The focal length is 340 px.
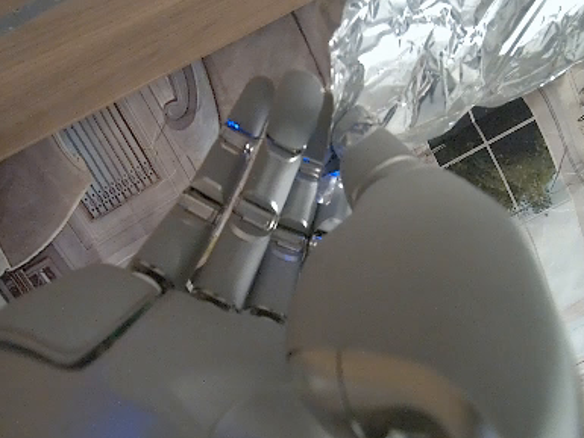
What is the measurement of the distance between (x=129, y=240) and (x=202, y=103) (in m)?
0.248

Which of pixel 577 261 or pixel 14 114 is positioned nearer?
pixel 14 114

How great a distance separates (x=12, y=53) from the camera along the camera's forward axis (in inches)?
11.82

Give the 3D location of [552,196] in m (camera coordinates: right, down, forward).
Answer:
(0.399, -0.031, 0.528)

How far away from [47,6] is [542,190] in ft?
2.107

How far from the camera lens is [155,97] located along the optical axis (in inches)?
21.17

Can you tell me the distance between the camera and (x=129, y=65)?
43.0cm

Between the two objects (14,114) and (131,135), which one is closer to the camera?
(14,114)

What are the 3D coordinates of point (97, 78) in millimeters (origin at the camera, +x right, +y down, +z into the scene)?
(-238, -158, 415)

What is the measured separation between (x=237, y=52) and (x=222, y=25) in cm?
8.8

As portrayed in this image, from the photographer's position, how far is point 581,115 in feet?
1.726

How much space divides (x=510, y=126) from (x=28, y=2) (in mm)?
598

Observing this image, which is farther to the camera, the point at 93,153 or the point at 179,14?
the point at 93,153

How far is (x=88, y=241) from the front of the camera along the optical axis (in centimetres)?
56.3

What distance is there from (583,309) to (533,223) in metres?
0.174

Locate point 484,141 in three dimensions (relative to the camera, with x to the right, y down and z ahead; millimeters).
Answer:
(298, -109, 537)

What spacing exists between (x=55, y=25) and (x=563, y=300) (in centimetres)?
74.7

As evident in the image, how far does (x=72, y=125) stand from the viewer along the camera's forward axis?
53.6cm

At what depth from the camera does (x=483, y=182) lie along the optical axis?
0.537 m

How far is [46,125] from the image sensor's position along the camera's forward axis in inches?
18.58

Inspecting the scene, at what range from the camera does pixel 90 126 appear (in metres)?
0.536
